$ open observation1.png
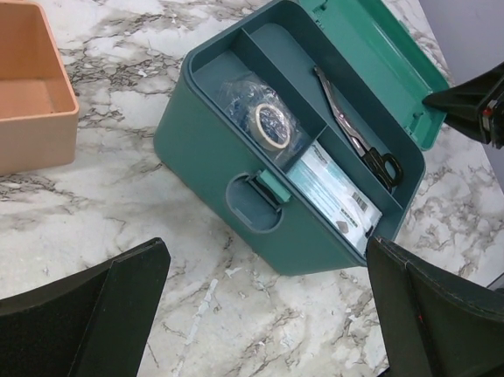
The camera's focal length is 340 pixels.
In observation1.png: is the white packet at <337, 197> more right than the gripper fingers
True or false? true
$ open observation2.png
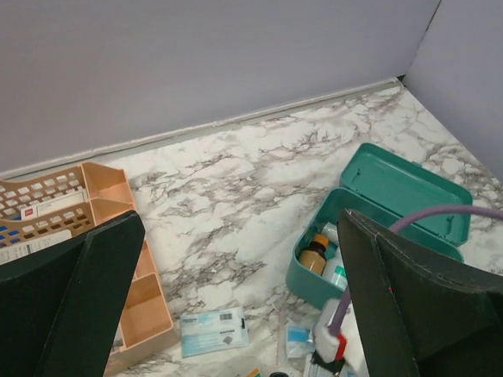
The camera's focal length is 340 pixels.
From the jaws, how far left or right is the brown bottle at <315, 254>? From here, 0.106 m to the right.
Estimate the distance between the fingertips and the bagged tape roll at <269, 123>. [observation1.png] Around 0.141 m to the bagged tape roll at <269, 123>.
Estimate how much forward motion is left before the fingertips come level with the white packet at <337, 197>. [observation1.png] 0.110 m from the fingertips.
